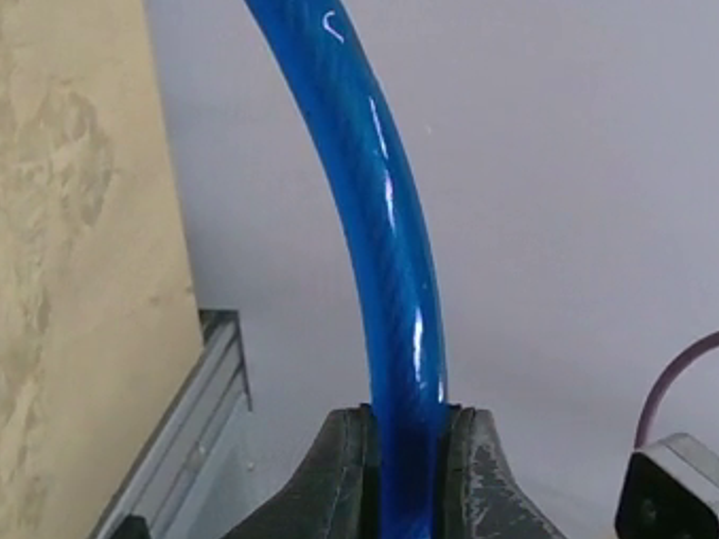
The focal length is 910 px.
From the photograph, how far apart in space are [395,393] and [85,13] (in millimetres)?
452

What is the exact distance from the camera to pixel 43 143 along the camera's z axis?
1.583ft

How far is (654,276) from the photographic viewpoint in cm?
63.5

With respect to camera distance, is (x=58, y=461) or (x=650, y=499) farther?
(x=58, y=461)

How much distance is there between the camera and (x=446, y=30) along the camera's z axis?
1.913 ft

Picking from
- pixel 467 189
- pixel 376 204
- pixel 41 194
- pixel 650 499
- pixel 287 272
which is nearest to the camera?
pixel 376 204

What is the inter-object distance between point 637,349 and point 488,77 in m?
0.236

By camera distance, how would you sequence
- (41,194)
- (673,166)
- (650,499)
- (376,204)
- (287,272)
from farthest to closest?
1. (287,272)
2. (673,166)
3. (41,194)
4. (650,499)
5. (376,204)

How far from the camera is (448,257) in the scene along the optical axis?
0.667 metres

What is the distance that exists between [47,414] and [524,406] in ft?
1.210

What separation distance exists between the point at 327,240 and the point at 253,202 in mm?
61

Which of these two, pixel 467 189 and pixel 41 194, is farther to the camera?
pixel 467 189

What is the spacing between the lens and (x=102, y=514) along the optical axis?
22.27 inches

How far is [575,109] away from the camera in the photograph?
0.588m

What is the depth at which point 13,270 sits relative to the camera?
46.5 cm

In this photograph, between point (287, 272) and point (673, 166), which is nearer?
point (673, 166)

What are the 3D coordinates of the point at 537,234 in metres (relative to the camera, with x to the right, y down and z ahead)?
(0.128, -0.025, 0.641)

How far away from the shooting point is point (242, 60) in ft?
2.043

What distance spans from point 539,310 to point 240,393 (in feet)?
0.855

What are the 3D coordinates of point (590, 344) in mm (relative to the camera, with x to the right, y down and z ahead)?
(176, 57, 677)

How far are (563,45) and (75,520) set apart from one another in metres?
0.407

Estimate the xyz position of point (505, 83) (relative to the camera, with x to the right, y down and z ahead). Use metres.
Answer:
(0.097, -0.121, 0.591)

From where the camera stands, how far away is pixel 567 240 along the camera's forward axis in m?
0.637
